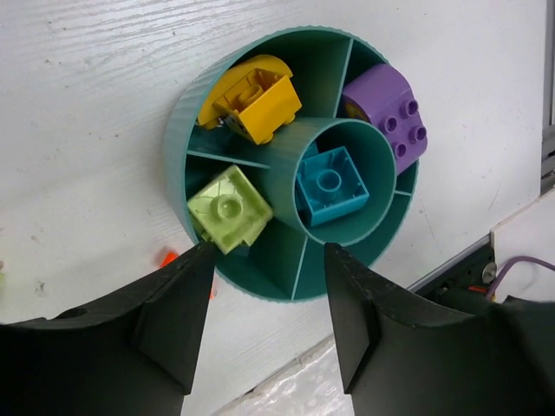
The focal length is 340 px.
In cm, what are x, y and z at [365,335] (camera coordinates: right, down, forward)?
(2.0, 2.9, 8.1)

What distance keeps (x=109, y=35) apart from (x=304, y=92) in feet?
0.403

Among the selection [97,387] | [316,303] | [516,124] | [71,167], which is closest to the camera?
[97,387]

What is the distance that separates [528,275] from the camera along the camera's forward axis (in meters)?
0.505

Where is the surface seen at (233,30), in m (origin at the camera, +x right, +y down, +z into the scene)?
(-0.032, -0.126, 0.233)

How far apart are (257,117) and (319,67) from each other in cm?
5.2

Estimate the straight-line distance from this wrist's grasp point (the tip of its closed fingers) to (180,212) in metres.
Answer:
0.049

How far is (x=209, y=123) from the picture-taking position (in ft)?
0.591

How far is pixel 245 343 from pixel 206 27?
10.10 inches

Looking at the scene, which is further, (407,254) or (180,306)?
(407,254)

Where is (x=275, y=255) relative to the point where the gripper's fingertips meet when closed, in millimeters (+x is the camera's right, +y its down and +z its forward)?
(3, 11, 68)

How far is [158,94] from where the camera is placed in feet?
0.729

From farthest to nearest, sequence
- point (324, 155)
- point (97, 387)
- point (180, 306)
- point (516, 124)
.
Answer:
point (516, 124)
point (324, 155)
point (180, 306)
point (97, 387)

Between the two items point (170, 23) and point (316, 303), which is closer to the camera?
point (170, 23)

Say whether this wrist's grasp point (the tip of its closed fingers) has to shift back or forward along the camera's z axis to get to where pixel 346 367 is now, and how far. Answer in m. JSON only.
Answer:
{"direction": "back", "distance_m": 0.045}

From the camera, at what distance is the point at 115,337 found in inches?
2.53

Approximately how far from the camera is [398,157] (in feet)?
0.599

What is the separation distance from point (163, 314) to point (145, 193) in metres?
0.163

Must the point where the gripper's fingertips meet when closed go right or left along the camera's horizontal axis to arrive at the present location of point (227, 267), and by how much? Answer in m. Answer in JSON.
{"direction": "left", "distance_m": 0.024}

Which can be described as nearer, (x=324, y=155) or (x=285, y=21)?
(x=324, y=155)

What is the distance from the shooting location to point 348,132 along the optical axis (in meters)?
0.173

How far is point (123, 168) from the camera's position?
0.224m

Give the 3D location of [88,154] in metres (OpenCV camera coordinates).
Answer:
(-0.121, -0.037, 0.213)

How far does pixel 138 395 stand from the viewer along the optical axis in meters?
0.075

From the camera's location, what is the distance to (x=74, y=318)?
6.9cm

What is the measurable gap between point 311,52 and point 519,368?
0.613 feet

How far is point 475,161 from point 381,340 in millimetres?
385
